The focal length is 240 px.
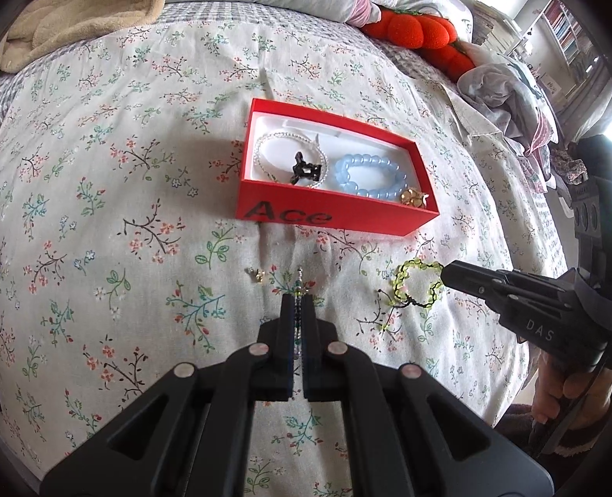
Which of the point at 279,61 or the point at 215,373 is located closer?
the point at 215,373

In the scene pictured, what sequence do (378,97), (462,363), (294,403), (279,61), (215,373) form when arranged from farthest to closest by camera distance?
1. (378,97)
2. (279,61)
3. (462,363)
4. (294,403)
5. (215,373)

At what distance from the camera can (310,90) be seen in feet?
0.981

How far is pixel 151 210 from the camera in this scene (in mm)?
166

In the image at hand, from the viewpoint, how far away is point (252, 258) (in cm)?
18.9

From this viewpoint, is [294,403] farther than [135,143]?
No

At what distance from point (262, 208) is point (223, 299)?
0.075 metres

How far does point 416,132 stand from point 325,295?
31.7cm

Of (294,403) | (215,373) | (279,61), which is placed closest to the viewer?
(215,373)

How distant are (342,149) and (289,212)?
3.25 inches

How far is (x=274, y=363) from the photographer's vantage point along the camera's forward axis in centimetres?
7.3

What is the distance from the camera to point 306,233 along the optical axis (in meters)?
0.207

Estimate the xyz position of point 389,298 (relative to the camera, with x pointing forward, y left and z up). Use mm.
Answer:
(208, -77, -46)

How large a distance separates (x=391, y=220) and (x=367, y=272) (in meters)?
0.051

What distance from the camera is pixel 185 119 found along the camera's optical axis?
0.205 m

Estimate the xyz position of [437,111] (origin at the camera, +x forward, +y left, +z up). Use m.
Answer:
(0.412, -0.297, 0.303)

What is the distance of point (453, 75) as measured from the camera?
1.798ft

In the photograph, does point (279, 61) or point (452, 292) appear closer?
point (452, 292)

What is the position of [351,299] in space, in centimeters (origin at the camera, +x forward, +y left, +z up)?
(19.7, -3.8, -4.3)

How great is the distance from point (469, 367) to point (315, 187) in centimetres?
27.0

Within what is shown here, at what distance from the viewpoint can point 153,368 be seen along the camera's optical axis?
0.132 metres

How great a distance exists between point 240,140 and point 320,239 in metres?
0.130

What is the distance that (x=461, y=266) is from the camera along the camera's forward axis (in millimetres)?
153
